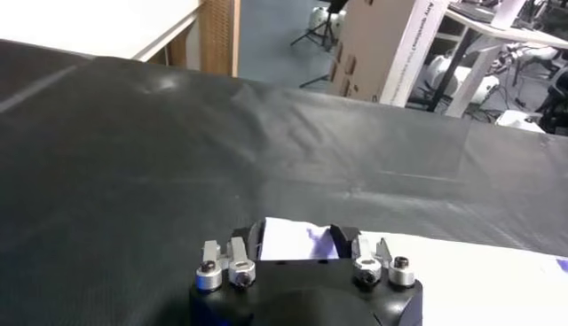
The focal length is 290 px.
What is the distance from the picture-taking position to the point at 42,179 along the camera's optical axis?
0.236 m

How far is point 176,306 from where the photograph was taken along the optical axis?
18.0 centimetres

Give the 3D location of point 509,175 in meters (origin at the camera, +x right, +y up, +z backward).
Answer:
(0.274, -0.015, -0.350)

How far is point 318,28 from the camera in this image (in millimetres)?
3421

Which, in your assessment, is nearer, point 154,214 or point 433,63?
point 154,214

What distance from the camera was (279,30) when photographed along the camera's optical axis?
11.398ft

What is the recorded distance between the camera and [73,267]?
0.187m

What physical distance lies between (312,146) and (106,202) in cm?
20.6

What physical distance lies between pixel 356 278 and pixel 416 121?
32.2cm

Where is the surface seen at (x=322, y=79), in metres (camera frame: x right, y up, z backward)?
(0.338, 0.749, -2.580)

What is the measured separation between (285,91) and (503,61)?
77.83 inches

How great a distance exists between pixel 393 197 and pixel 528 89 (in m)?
3.855

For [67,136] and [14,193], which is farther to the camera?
[67,136]

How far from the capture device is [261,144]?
31.9 centimetres

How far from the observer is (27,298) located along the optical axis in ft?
0.557

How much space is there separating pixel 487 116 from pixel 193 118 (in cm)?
277.2

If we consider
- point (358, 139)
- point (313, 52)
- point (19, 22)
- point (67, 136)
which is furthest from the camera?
point (313, 52)

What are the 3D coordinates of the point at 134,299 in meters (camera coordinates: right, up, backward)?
(-0.093, -0.084, -0.179)

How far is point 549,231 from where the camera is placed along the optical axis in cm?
28.7

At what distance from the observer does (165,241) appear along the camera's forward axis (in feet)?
0.698

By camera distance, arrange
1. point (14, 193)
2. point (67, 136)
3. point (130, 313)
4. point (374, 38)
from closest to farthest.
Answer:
point (130, 313)
point (14, 193)
point (67, 136)
point (374, 38)

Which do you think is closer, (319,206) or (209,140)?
(319,206)

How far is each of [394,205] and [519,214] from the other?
14.0 cm
